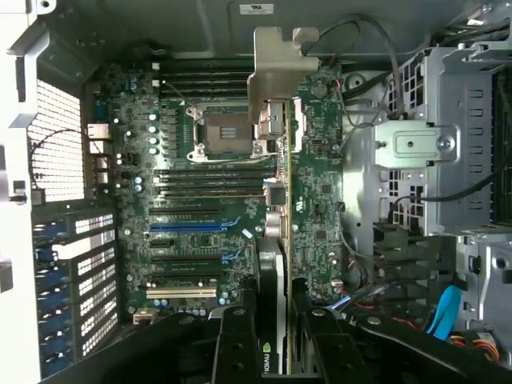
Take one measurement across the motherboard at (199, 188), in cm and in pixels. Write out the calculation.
Actual span ≈ 29.4 cm
Edges: (105, 191), (341, 185)
Span in the image = √((341 - 105)² + (191 - 185)²) = 236 px
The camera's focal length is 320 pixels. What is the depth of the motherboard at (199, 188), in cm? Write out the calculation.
Distance from the camera = focal length · actual span / span in the image = 320 · 29.4 / 236 = 39.9 cm
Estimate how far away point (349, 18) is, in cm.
29.8
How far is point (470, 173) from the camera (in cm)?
32.3
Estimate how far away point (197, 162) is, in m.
0.392
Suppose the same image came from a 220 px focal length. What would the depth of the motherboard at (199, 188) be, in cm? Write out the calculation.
Distance from the camera = focal length · actual span / span in the image = 220 · 29.4 / 236 = 27.4 cm
